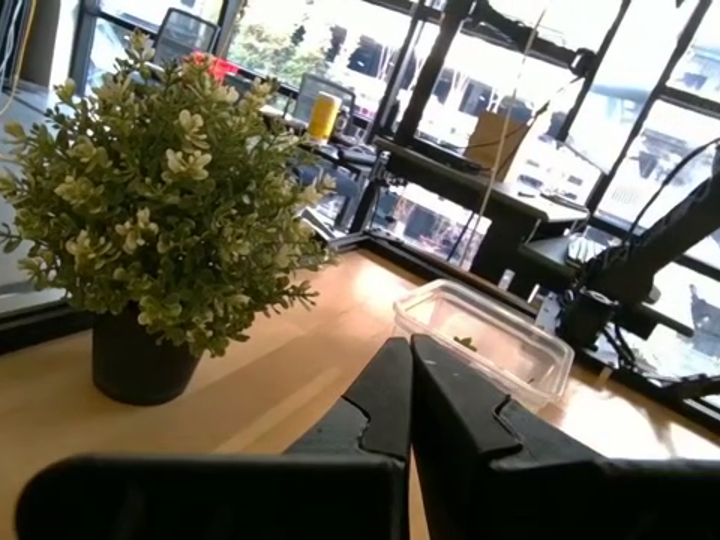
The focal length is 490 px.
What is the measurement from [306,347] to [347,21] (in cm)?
333.8

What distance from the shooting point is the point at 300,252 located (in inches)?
11.12

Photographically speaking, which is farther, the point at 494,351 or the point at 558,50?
the point at 558,50

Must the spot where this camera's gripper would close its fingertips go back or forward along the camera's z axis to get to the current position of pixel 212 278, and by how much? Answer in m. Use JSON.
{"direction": "forward", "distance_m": 0.141}

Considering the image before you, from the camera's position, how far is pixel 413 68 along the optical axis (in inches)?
129.63

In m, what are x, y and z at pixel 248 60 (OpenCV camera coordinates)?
(-0.811, -1.515, 3.502)

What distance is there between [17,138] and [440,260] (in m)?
0.704

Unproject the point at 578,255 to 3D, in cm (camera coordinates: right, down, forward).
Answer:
(47.3, -3.1, 106.0)

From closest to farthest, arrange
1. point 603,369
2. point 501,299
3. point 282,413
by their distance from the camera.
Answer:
point 282,413, point 603,369, point 501,299

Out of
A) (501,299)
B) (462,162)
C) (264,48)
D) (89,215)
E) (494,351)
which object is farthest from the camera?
(264,48)

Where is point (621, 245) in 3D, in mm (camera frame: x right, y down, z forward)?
(351, -33, 654)

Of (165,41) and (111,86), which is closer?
(111,86)

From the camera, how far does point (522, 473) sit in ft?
0.146

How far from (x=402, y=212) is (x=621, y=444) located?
2.528 m

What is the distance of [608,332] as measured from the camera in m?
0.747

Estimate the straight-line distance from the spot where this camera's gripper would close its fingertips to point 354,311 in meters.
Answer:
0.470

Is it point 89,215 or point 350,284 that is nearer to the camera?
point 89,215

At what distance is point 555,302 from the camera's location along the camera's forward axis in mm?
814

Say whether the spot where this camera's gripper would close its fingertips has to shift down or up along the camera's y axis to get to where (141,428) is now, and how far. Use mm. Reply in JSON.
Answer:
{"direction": "down", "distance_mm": 77}

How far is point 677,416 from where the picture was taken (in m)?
0.665

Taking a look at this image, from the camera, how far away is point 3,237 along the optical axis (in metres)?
0.242

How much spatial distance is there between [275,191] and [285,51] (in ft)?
11.570

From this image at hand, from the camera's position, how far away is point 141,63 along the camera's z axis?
0.252 metres

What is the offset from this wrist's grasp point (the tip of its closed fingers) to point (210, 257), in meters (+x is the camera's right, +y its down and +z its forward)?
(-0.087, -0.027, 0.145)

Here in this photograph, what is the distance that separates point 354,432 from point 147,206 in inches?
8.18

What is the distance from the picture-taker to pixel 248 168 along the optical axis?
26.5 centimetres

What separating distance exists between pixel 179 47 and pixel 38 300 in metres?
3.796
